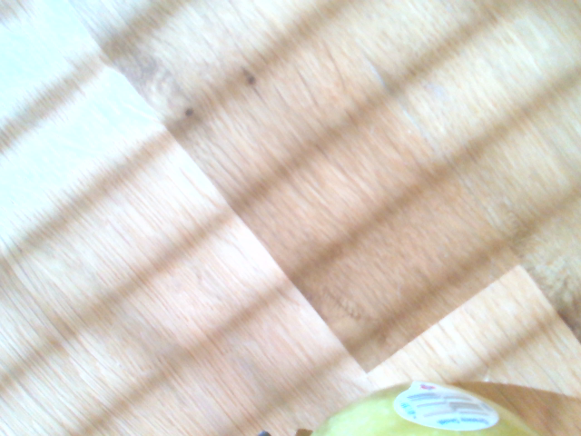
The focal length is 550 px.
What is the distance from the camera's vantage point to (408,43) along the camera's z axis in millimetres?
137

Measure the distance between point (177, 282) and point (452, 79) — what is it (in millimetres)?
88

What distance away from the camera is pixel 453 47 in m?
0.137

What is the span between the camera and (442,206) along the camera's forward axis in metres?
0.144

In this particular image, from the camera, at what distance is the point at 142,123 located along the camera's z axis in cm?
14.1

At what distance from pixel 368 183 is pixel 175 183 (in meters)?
0.050

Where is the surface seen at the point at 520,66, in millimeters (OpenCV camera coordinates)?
(57, -36, 138)

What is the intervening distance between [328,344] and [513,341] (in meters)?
0.050

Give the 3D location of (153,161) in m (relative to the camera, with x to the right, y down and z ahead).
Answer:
(-0.036, -0.013, 0.142)

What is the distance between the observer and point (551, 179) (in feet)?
0.466

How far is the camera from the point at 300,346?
0.150m

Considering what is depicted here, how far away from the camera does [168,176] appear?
0.469 feet

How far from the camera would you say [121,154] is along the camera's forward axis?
142 mm

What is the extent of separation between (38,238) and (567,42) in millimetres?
143

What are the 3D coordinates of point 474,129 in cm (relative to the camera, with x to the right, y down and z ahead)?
(4.6, -2.1, 14.0)

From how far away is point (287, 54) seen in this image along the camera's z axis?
13.8 cm

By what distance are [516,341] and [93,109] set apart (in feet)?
0.415

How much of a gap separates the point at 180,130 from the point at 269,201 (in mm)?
29
